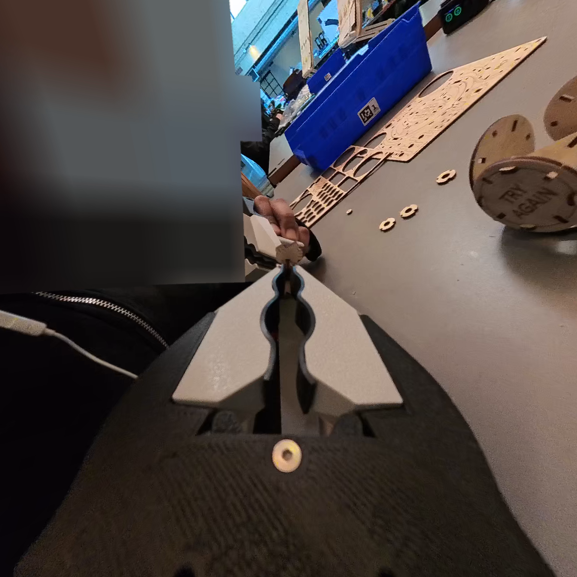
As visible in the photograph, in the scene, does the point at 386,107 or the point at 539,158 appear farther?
the point at 386,107

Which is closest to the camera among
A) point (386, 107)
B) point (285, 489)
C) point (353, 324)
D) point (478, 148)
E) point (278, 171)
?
point (285, 489)

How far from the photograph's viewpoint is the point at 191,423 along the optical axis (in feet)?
0.19

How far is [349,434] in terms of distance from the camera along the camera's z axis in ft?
0.19

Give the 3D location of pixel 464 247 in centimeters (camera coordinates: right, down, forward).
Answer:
(13.6, -3.2, 18.7)

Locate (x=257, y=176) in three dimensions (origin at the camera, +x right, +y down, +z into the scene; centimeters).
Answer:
(-57.8, -212.1, 458.7)

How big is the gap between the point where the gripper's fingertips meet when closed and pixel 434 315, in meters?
0.11

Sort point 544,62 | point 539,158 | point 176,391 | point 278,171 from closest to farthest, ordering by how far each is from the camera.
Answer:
point 176,391 → point 539,158 → point 544,62 → point 278,171

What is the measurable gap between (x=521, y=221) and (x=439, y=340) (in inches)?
3.49

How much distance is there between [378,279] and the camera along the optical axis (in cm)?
22.9

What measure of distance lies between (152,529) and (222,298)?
0.30 meters

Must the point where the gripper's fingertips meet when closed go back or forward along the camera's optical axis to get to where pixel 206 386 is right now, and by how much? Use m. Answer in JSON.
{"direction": "back", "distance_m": 0.085}

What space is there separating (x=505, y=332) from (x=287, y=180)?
2.384ft

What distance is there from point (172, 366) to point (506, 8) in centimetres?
72.2

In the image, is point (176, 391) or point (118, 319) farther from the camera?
point (118, 319)

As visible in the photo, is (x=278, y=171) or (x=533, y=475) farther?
(x=278, y=171)

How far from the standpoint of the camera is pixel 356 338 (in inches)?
3.29

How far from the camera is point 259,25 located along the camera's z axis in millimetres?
4788

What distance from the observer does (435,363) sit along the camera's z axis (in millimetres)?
151

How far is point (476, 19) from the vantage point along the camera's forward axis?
0.47m

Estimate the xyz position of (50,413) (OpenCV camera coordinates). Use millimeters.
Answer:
(-153, 81, 156)

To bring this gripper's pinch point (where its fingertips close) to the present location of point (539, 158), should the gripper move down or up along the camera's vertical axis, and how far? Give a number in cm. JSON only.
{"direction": "up", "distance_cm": 4.8}

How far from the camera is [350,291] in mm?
246

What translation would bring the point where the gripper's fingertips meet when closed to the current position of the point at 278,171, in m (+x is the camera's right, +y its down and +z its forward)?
(-0.035, -0.378, 0.656)

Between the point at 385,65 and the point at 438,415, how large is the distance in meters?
0.61

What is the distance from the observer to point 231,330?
86 millimetres

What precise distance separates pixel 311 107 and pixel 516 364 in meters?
0.72
